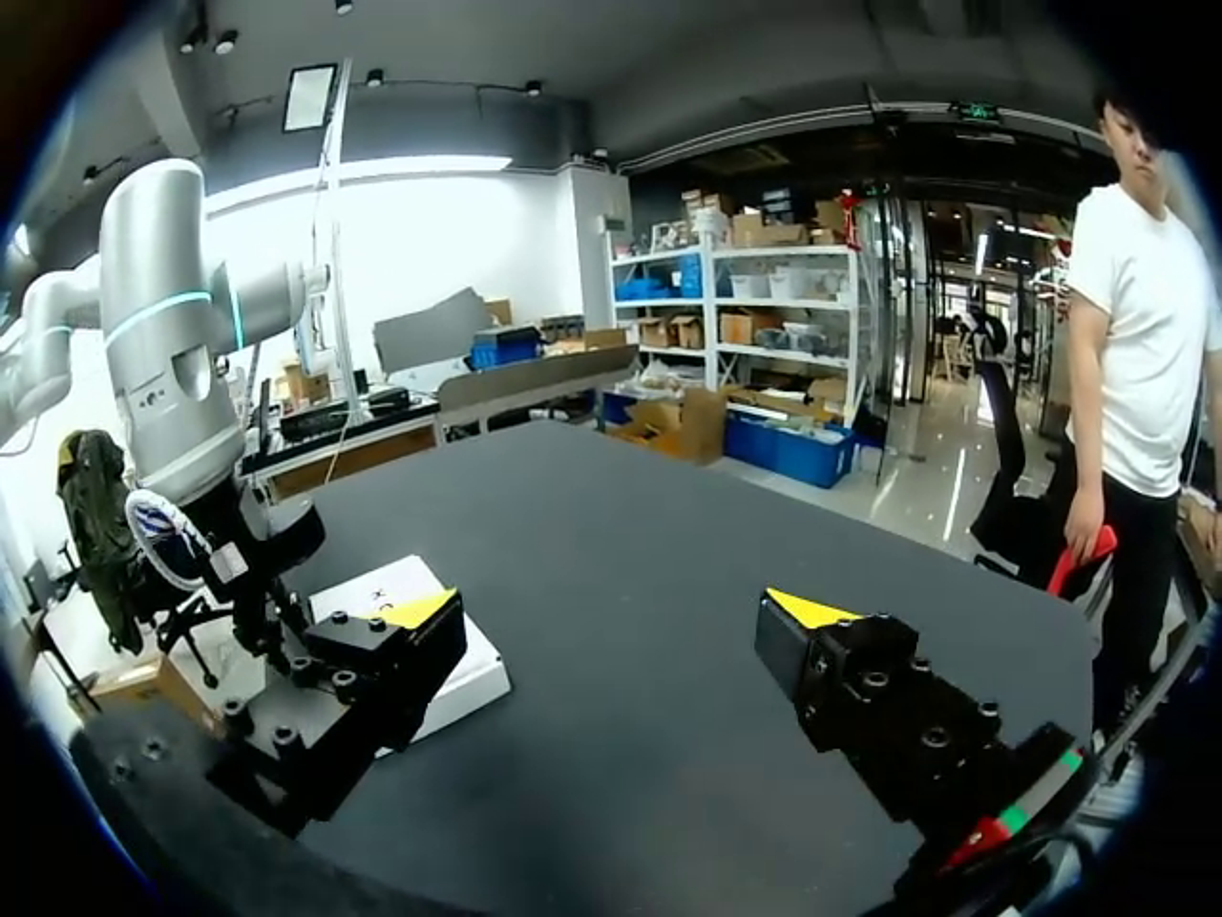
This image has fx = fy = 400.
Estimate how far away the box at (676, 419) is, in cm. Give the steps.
Actual size ≈ 61.7 cm
Endpoints: (630, 407), (722, 432)
Size in the image = √((722 - 630)² + (432 - 407)²) = 95 px
Distance from the camera = focal length × actual size / size in the image = 400 × 61.7 / 95 = 259.8 cm
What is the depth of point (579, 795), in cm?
19.0
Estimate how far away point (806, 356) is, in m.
2.305
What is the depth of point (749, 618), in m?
0.338
